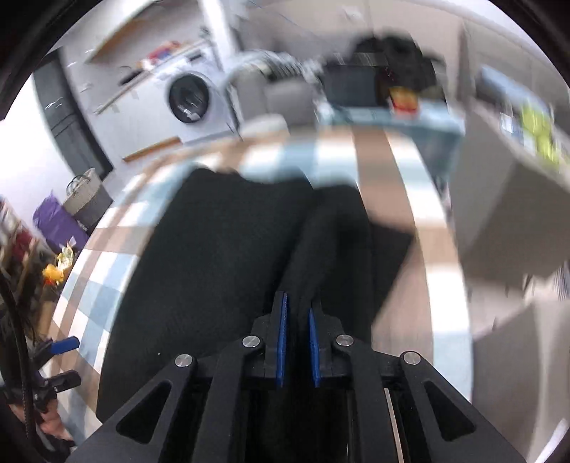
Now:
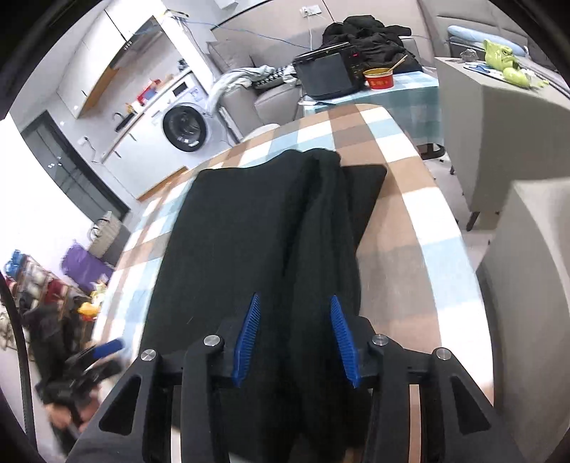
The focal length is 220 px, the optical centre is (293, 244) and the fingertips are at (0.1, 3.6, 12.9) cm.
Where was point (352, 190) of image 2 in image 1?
[376, 255]
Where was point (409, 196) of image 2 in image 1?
[433, 276]
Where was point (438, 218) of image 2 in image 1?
[455, 308]
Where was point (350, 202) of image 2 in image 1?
[374, 268]
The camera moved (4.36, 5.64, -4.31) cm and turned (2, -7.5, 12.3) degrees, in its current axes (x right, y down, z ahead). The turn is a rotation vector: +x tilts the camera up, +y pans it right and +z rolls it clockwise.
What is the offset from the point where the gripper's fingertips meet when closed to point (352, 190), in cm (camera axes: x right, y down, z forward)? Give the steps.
Same point in image 1: (376, 255)
Lens distortion: small
Corrected for the turn = (376, 255) rotated by (-2, 7.5, -12.3) degrees = (412, 241)
Parallax in x = 412 - 352 = 60 px
Pixels from centre = 412 - 293 = 119 px
Depth = (focal length × move right - pixels from centre × move ahead) / parallax = (220 × 4.36 - 119 × (-4.31)) / 60 = (959.2 - (-512.89)) / 60 = 1472.09 / 60 = 24.5 cm
Right of the camera ≈ 6.9 cm
Down from the camera ≈ -6.2 cm
Offset = (right, down, depth) - fingertips = (6.9, -6.2, 24.5) - (0.1, 3.6, 12.9) = (6.8, -9.8, 11.6) cm
Between the fingers? no
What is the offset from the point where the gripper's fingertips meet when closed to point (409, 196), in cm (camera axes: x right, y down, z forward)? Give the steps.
Same point in image 1: (433, 276)
Lens distortion: too large to triangulate
Depth by eye ≈ 21.6 cm
Right of the camera ≈ 12.9 cm
Down from the camera ≈ -5.3 cm
Offset = (right, down, depth) - fingertips = (12.9, -5.3, 21.6) - (0.1, 3.6, 12.9) = (12.8, -8.9, 8.7) cm
Between the fingers? no
